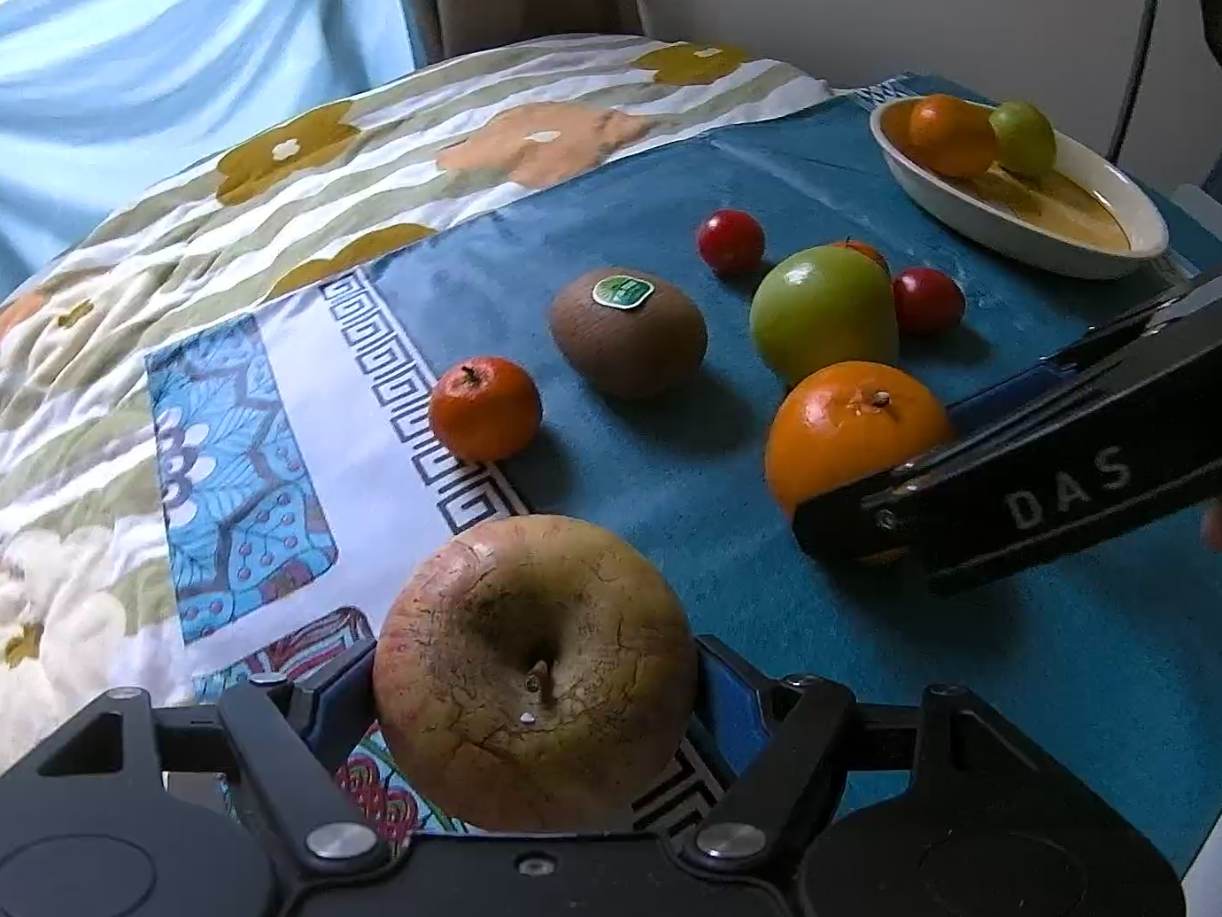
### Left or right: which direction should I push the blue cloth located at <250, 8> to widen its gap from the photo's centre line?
left

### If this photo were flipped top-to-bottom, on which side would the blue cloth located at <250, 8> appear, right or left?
left

